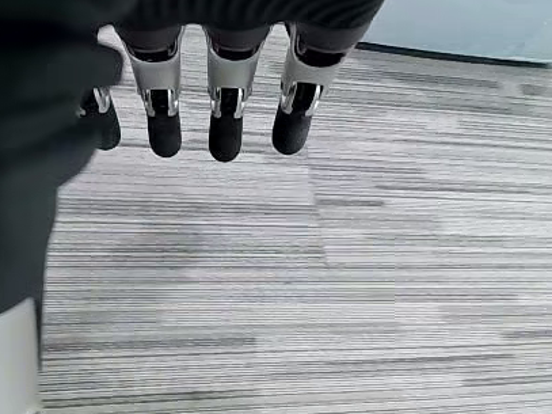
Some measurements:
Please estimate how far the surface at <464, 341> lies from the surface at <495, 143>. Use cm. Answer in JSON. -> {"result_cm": 40.1}
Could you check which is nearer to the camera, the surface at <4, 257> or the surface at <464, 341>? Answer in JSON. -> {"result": "surface at <4, 257>"}
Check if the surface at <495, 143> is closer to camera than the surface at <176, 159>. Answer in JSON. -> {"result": false}
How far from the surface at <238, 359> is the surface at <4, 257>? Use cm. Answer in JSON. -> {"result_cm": 54.7}
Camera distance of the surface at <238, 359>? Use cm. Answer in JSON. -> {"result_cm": 56.9}
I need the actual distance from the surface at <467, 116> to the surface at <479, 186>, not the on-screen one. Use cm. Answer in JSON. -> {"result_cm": 15.5}
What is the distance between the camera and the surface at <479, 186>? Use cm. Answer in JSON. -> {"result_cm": 83.6}
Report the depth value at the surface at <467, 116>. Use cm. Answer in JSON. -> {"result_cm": 90.8}
